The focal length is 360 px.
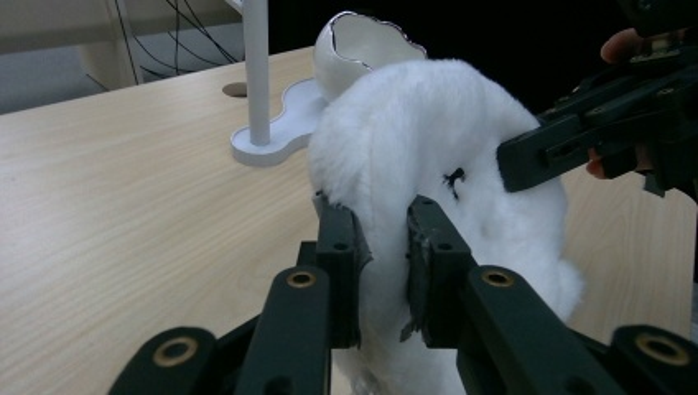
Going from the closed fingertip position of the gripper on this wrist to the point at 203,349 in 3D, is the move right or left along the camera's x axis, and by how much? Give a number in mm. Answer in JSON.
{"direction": "left", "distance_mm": 33}

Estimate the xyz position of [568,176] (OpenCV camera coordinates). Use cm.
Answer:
(25.5, -2.4, 41.3)

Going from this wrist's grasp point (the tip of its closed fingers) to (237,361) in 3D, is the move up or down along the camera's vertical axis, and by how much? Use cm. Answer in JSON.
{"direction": "down", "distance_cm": 2.2}

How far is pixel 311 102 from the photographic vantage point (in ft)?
1.442

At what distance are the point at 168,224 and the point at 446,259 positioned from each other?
26.3cm

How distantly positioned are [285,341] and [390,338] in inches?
1.78

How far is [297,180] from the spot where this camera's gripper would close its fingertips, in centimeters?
23.8

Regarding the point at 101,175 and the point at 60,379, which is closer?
the point at 60,379

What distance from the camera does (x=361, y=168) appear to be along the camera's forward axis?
0.094 m

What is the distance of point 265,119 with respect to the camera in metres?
0.345

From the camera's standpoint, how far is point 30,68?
6.079 feet

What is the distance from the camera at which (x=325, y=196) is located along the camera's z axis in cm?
9.9

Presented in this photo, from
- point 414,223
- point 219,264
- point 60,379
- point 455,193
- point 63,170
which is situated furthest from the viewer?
point 63,170

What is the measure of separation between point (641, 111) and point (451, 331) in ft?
0.503

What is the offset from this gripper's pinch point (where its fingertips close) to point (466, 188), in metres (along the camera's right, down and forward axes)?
(0.041, -0.011, 0.039)

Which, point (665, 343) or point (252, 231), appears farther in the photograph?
point (252, 231)

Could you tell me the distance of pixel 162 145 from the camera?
0.358 meters

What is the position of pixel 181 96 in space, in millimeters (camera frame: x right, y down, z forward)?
(-209, -127, 444)

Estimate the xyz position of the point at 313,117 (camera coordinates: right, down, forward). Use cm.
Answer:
(-4.0, -9.2, 41.0)

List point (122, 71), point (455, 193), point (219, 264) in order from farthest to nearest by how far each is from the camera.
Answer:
point (122, 71), point (219, 264), point (455, 193)

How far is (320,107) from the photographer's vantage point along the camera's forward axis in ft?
1.416

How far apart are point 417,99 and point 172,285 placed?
0.212 meters

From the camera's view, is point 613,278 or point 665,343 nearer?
point 665,343

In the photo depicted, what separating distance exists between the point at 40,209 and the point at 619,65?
407 mm

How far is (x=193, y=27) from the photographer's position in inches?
61.17

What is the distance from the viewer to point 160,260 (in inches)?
9.95

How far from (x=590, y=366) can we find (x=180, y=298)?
23.7 centimetres
